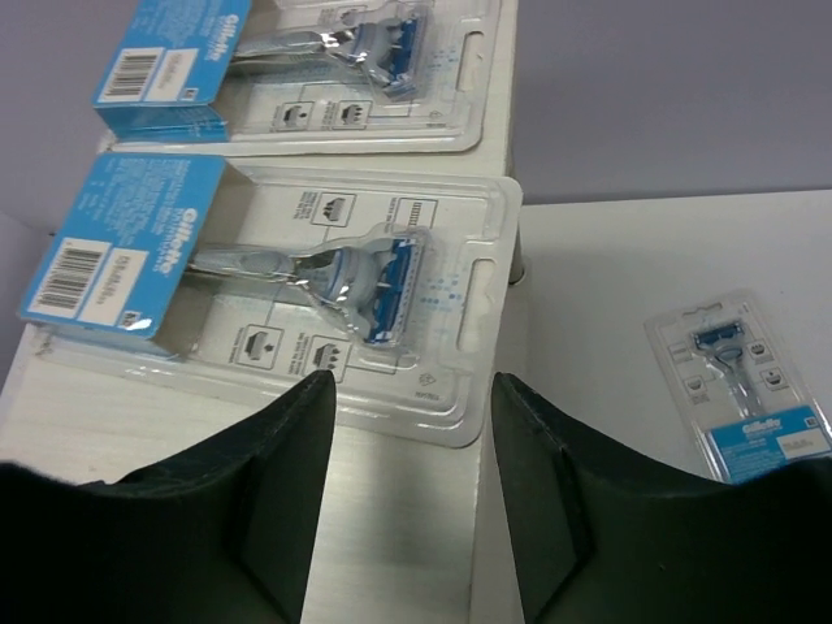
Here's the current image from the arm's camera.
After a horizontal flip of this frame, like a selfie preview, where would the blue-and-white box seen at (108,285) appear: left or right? right
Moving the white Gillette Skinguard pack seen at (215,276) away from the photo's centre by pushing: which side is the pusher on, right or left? right
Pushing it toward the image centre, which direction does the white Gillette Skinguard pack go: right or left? right
